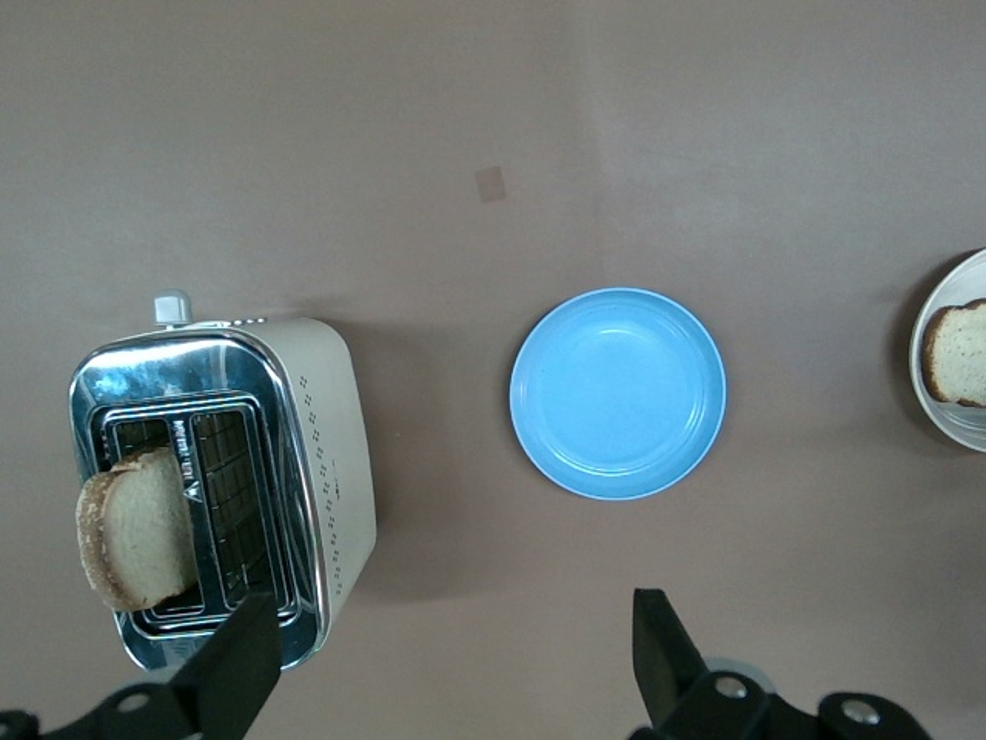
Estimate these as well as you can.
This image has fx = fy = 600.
the toaster from fingertips, gripper axes - Left 15 centimetres; up 3 centimetres; forward 23 centimetres.
lateral gap to the toast slice at 131,512 - Left 22 centimetres.
end effector to the toast slice at 131,512 axial - 21 centimetres.
